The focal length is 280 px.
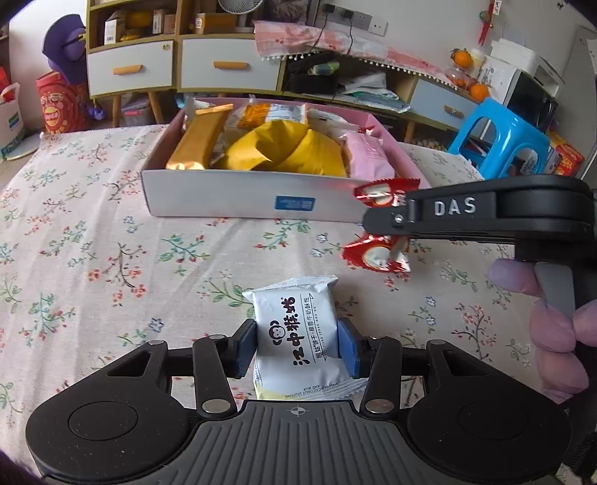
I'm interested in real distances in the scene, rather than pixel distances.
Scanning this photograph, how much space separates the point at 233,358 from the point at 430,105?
50.79 inches

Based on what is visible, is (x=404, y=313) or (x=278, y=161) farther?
(x=278, y=161)

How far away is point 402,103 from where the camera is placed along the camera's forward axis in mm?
980

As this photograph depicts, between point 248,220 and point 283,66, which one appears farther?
point 283,66

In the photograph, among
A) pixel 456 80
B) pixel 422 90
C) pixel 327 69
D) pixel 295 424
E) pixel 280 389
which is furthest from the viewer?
pixel 456 80

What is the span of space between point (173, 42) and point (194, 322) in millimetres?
1022

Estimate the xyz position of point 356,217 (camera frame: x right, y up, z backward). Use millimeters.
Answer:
(51, 36, -244)

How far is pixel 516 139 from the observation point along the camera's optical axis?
0.723 meters

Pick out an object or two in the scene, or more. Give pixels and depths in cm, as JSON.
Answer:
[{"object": "blue stool", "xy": [500, 138], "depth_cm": 77.7}, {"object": "white snack packet", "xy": [295, 328], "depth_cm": 13.8}]

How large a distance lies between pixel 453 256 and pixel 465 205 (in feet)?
0.615

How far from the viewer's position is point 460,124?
105.9cm

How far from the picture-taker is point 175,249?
0.201 m

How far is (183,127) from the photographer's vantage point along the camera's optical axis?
25.3 centimetres

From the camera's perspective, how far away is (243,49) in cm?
76.5

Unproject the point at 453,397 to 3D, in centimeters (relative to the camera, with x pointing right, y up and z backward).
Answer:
(4.0, -3.6, -5.7)

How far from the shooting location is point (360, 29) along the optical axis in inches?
36.76

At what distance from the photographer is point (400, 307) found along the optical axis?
7.72 inches

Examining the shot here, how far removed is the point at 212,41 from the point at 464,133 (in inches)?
42.50
